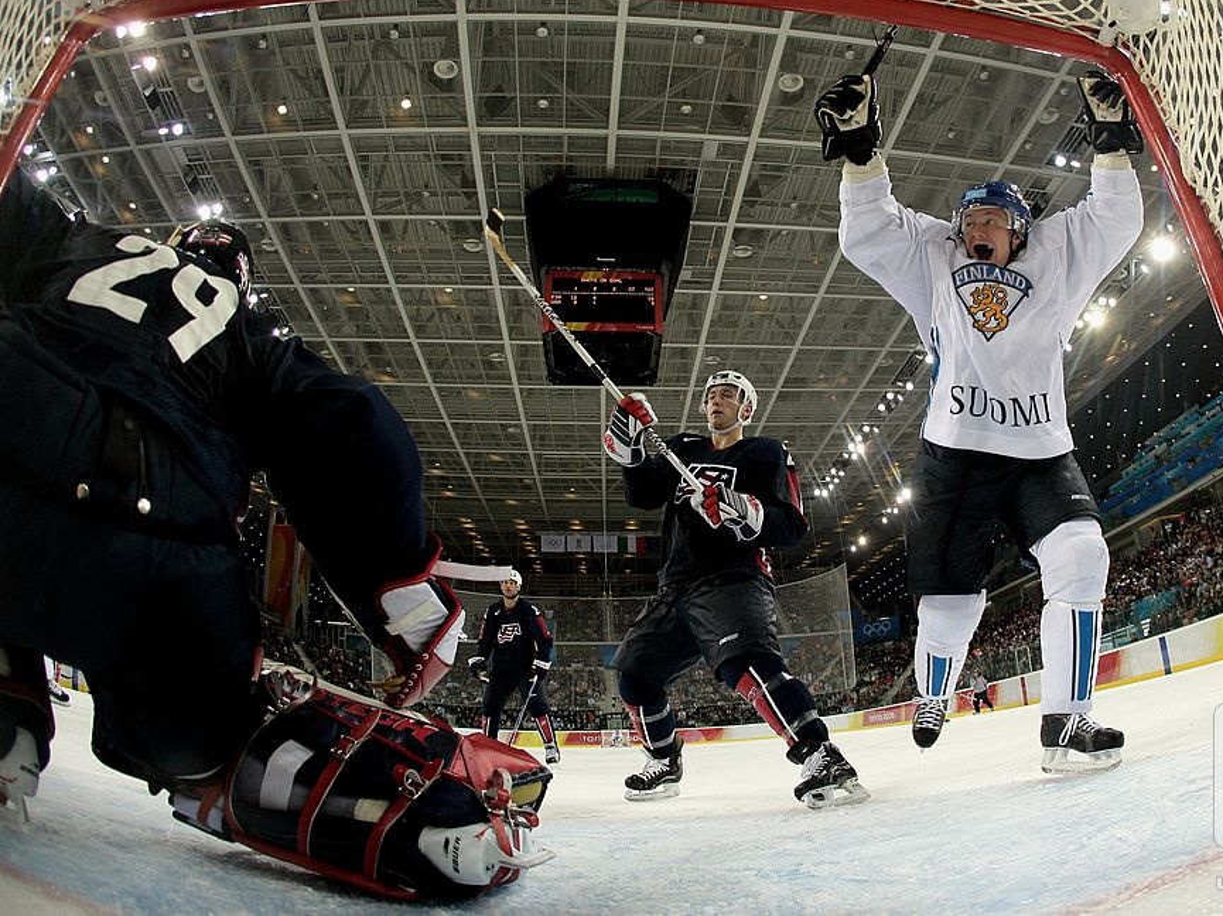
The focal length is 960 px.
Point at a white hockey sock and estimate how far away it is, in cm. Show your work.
Position in the image: (1069, 656)
Edges: (1066, 711), (1072, 605)
Size in pixels = sqrt((1072 - 1066)**2 + (711 - 605)**2) = 106 px
Actual size ~ 32.5 cm
Depth = focal length * actual size / size in pixels = 960 * 32.5 / 106 = 294.3 cm
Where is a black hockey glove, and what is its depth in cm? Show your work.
Position in the image: (849, 119)
Edges: (847, 75), (853, 163)
Size in pixels = sqrt((853 - 847)**2 + (163 - 75)**2) = 88 px
Actual size ~ 30.3 cm
Depth = focal length * actual size / size in pixels = 960 * 30.3 / 88 = 330.5 cm
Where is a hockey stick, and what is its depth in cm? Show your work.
Position in the image: (578, 348)
Edges: (485, 218), (697, 489)
Size in pixels = sqrt((697 - 485)**2 + (489 - 218)**2) = 344 px
Actual size ~ 128.3 cm
Depth = focal length * actual size / size in pixels = 960 * 128.3 / 344 = 358.0 cm
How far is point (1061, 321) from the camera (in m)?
3.208
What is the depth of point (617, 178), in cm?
371.8
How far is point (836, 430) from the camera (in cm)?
383.1
